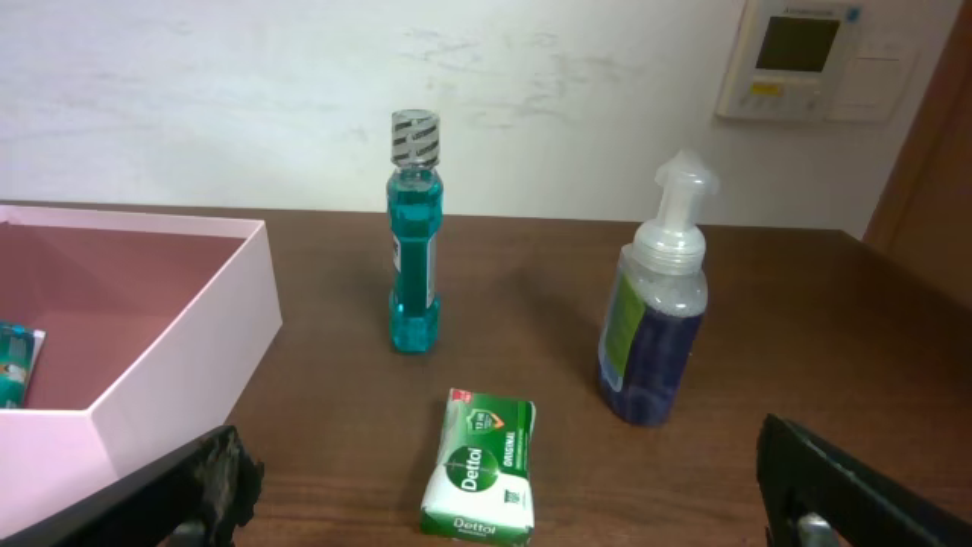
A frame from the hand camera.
Is the bottle at (659, 295) neither left of the centre nor in the exact middle of the photo? -> yes
If the robot grabbed the bottle at (659, 295) when it meant to grab the green soap pack at (477, 502), did it err to the left or right? -> right
